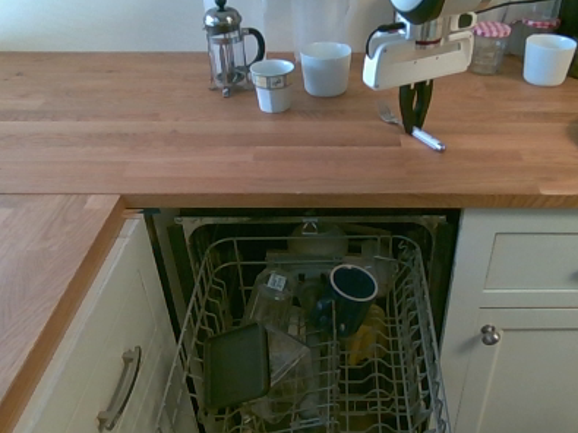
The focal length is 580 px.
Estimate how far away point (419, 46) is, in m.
0.904
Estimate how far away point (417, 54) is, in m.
0.922
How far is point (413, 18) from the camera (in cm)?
75.8
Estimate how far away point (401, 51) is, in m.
0.901
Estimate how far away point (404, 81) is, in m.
0.934
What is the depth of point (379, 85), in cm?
91.4
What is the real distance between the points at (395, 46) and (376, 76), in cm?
5.3
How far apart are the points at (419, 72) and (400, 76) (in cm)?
3.7
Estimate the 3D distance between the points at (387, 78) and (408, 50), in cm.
5.4
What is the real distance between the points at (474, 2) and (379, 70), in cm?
17.9
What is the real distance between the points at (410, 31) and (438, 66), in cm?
9.3
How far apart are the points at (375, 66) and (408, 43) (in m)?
0.065
